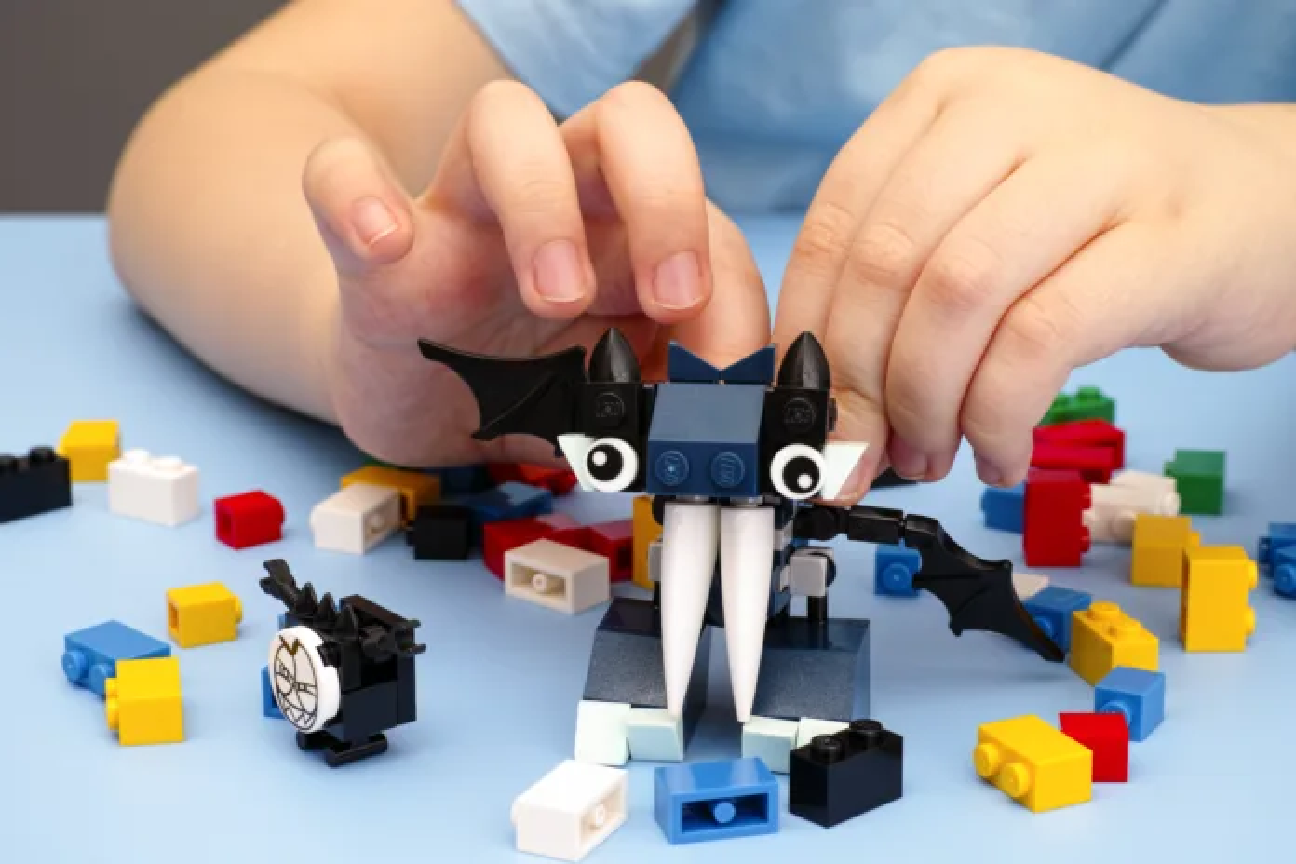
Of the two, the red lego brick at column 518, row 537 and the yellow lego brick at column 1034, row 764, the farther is the red lego brick.
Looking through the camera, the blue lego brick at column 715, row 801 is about 31 cm away.
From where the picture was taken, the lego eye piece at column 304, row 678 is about 33 cm away.
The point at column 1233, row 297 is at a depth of 36 cm.
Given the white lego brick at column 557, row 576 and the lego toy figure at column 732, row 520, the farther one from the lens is the white lego brick.
